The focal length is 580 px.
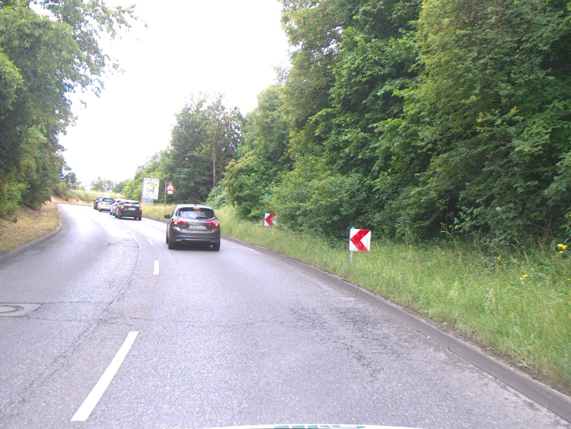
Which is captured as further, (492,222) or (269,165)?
(269,165)

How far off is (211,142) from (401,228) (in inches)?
2081

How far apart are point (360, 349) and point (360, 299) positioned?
3616 mm

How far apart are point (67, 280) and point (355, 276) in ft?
19.0

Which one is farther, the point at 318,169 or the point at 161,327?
the point at 318,169

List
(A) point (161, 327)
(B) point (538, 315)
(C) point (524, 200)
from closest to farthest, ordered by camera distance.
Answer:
(B) point (538, 315) < (A) point (161, 327) < (C) point (524, 200)

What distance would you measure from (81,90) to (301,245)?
36.8ft

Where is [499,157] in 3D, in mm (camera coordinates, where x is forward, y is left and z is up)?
(11443, -4260, 1074)

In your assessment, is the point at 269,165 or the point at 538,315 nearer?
the point at 538,315

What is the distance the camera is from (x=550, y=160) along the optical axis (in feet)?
35.5

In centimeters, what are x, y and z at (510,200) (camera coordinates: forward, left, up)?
(1091, -427, 26)

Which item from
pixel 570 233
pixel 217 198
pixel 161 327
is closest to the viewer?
pixel 161 327

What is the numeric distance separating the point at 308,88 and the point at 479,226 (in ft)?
31.6

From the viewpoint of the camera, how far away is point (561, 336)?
17.0ft

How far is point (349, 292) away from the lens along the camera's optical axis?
10896 millimetres

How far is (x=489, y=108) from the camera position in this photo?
38.4ft

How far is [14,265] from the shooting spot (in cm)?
1346

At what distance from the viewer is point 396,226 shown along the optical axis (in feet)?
51.1

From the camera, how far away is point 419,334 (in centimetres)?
723

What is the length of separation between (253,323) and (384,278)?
11.4ft

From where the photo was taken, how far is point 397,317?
840 centimetres

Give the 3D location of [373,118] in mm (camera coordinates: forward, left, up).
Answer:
(17818, -2719, 2835)

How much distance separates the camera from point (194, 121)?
213 ft
